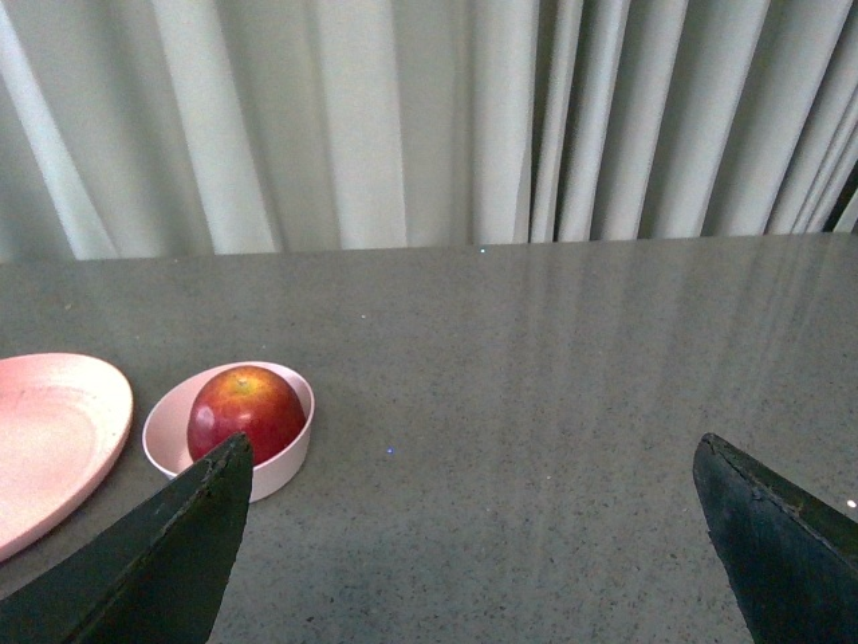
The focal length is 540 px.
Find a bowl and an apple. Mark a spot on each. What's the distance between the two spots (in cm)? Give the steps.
Bowl: at (165, 430), depth ~ 38.7 cm
Apple: at (246, 399), depth ~ 35.7 cm
Offset in the image plane ~ 7.5 cm
Depth offset = 38.7 - 35.7 = 3.0 cm
Total distance = sqrt(offset in the image plane**2 + depth offset**2) = sqrt(7.5**2 + 3.0**2) = 8.1 cm
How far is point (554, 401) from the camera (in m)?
0.459
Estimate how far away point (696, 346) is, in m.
0.528
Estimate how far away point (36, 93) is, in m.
0.577
